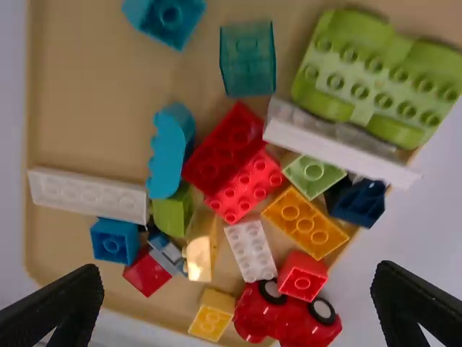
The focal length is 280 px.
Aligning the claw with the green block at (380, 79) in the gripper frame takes 3 inches right and 2 inches up.
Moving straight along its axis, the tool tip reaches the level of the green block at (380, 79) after 4 inches.
